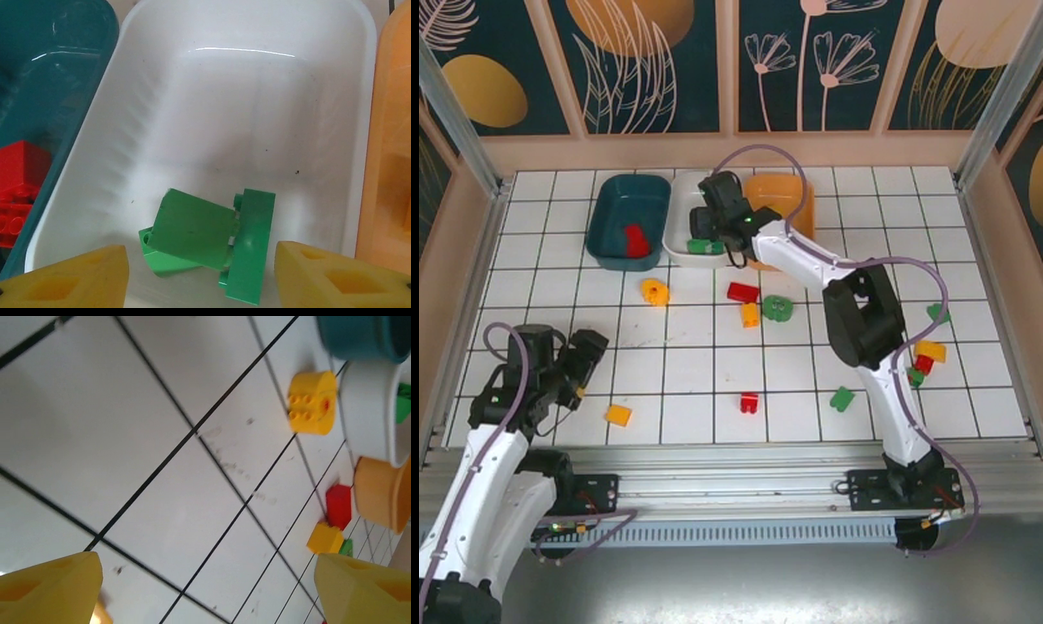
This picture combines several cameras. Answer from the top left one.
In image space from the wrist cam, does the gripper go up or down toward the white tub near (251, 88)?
up
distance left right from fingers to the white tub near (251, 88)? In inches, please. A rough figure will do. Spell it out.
right two inches
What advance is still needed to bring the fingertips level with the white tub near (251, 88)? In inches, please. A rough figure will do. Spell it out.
six inches
